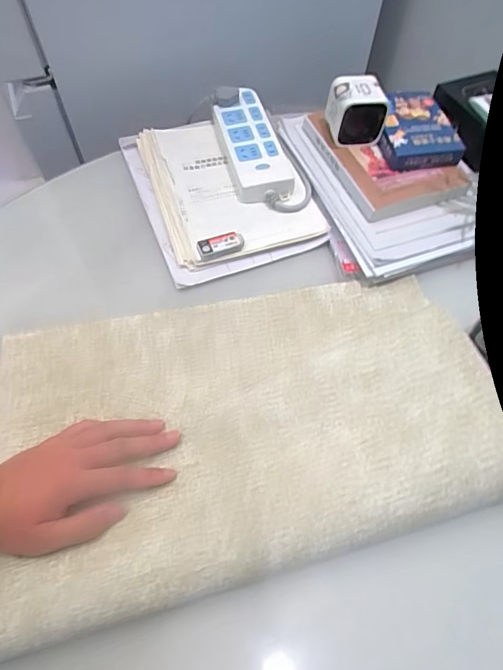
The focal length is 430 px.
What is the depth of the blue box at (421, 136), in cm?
57.8
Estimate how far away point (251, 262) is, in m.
0.585
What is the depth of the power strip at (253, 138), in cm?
62.0
